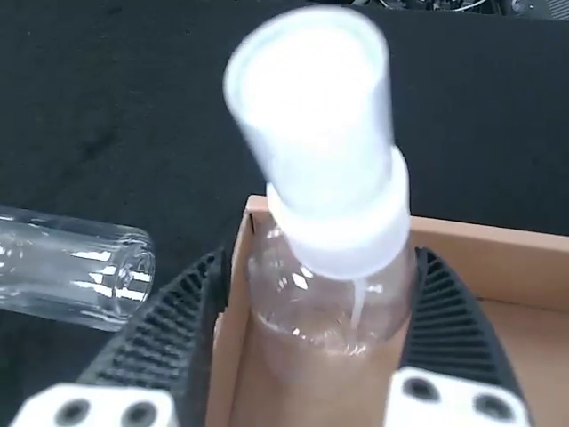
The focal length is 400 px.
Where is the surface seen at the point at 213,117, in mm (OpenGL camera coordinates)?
(-37, 51, -229)

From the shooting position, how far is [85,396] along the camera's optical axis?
0.072m

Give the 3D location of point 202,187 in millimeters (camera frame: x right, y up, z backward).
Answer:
(-39, 11, -205)

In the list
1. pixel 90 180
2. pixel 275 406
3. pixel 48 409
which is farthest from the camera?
pixel 90 180

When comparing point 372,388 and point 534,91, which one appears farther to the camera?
point 534,91

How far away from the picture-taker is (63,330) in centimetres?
16.8

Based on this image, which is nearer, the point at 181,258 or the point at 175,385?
the point at 175,385

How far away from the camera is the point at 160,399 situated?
72mm

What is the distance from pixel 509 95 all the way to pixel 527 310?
0.130 meters

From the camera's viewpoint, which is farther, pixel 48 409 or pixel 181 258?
pixel 181 258

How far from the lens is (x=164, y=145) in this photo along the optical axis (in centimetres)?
22.0

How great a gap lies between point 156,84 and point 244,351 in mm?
167

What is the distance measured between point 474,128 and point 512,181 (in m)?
0.037

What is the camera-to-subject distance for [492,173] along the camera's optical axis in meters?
0.207

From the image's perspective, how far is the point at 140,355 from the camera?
0.281 ft

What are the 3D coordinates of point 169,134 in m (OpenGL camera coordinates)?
(-0.061, 0.041, -0.224)

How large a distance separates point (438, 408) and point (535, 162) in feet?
0.603

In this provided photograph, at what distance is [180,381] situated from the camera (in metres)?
0.081

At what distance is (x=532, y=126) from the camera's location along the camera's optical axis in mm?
222

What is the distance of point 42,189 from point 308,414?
0.170 metres

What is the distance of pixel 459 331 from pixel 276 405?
92mm

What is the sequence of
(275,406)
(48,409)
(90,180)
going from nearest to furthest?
(48,409)
(275,406)
(90,180)

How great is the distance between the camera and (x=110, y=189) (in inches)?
8.17
